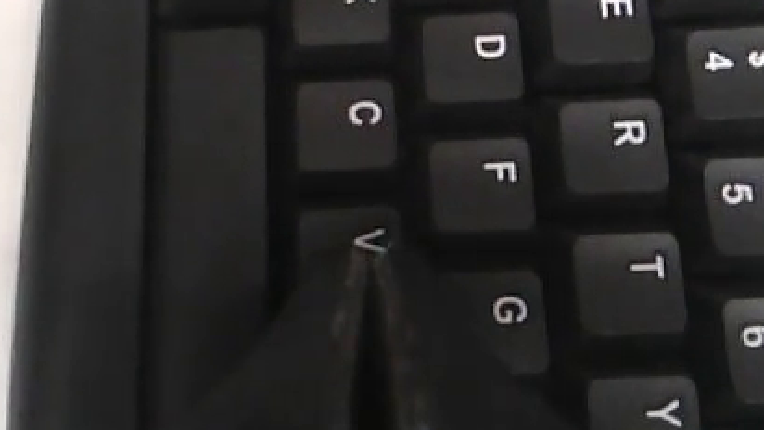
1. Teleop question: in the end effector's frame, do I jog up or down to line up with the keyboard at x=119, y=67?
up
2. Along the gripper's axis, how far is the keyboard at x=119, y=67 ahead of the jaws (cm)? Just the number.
3.5
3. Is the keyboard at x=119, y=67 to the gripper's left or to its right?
left
